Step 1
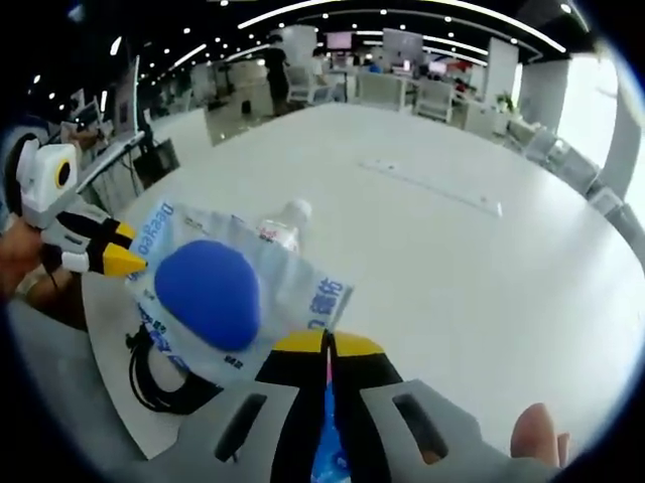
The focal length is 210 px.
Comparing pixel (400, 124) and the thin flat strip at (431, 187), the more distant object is pixel (400, 124).
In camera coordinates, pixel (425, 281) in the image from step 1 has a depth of 21.8 cm.
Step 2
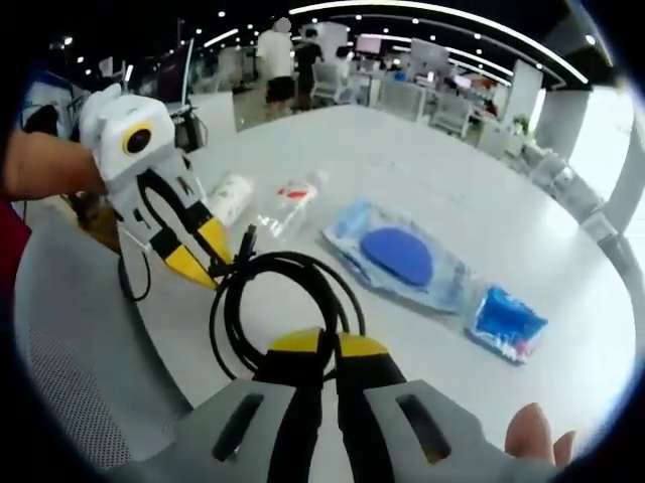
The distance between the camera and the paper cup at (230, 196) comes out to 29.2 cm.
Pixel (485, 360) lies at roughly 18.2 cm from the camera.
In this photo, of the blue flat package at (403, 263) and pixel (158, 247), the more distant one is the blue flat package at (403, 263).
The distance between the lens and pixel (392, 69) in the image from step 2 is 252.3 cm.
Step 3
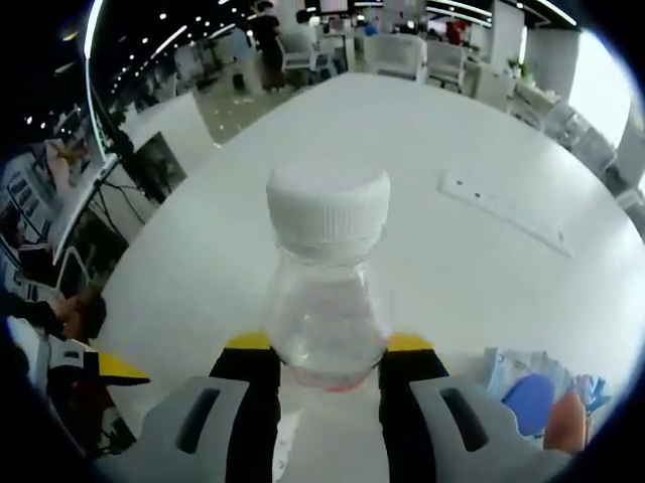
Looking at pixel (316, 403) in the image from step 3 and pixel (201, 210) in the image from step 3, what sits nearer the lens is pixel (316, 403) in the image from step 3.
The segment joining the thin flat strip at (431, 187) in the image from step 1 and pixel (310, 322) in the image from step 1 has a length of 33.2 cm.
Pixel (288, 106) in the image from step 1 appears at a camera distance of 287.5 cm.
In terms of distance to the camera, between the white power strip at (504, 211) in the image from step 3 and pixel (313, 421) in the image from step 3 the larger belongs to the white power strip at (504, 211) in the image from step 3.
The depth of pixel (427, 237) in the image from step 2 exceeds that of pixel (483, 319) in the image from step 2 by 9.5 cm.
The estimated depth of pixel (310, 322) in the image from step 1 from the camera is 13.2 cm.
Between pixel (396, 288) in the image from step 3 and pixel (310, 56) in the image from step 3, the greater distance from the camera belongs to pixel (310, 56) in the image from step 3.
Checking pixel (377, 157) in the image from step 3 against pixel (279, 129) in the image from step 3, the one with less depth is pixel (377, 157) in the image from step 3.
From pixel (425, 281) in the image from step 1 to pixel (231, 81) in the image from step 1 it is 549.9 cm.
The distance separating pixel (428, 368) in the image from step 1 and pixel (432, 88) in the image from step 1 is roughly 303.1 cm.
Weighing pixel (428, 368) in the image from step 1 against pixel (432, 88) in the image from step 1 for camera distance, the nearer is pixel (428, 368) in the image from step 1.
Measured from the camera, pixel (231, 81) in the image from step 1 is 359.4 cm away.
